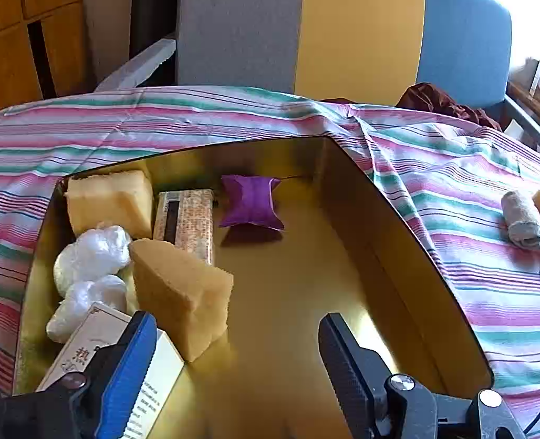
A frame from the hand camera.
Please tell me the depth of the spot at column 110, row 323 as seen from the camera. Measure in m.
I'd say 0.157 m.
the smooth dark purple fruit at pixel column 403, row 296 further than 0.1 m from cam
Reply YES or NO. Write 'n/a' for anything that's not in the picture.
n/a
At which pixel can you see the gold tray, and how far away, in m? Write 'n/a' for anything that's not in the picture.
column 395, row 273, 0.251 m
